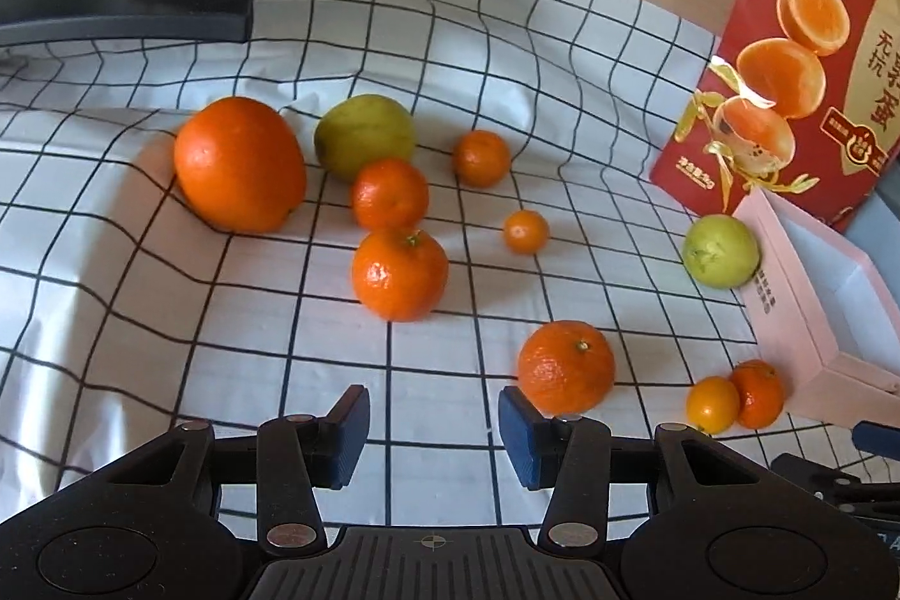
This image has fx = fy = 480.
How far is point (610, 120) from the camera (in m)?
0.394
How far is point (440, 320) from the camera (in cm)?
25.4
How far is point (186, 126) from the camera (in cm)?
22.1
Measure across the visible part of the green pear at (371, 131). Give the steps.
Actual span ≈ 6.5 cm
Endpoints: (316, 152), (412, 117)
Span in pixels = √((412 - 316)² + (152 - 117)²) = 102 px
